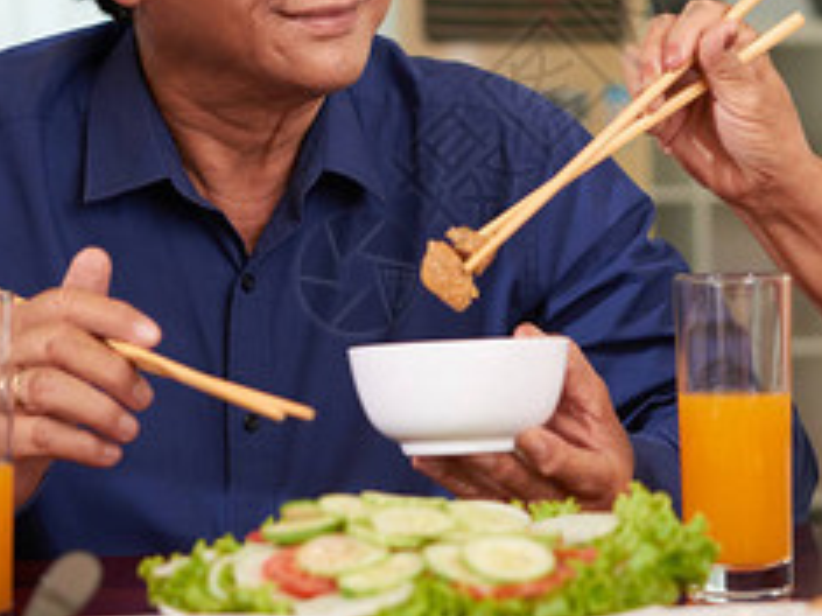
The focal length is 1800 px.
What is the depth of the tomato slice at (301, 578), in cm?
105.8
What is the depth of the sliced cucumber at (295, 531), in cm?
110.6
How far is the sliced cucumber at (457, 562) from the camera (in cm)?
104.0
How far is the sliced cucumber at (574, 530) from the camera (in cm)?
111.6
